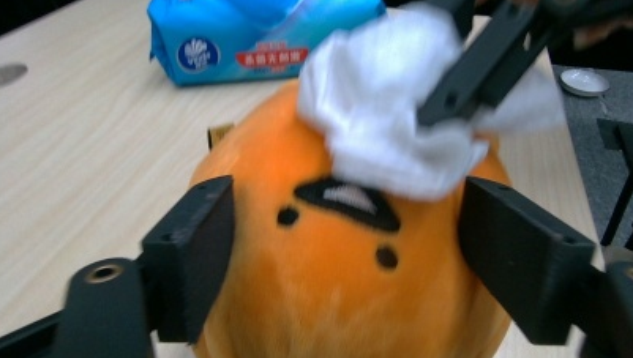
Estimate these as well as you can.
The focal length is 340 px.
Operator: Which is farther out, the spot at pixel x=280, y=134 or the spot at pixel x=548, y=308?
Robot: spot at pixel x=280, y=134
Operator: What depth does the camera see the spot at pixel x=3, y=238 at in inches?
Robot: 8
Operator: From the camera's point of view, which is nearer: the spot at pixel x=190, y=78 or the spot at pixel x=307, y=190?
Robot: spot at pixel x=307, y=190
Operator: Am I right that the spot at pixel x=74, y=190 is closer to the camera than the spot at pixel x=190, y=13, or not? True or false?
Robot: True
Operator: Say how far the spot at pixel x=548, y=308 is from the spot at pixel x=3, y=238. I need it in inches.
Robot: 11
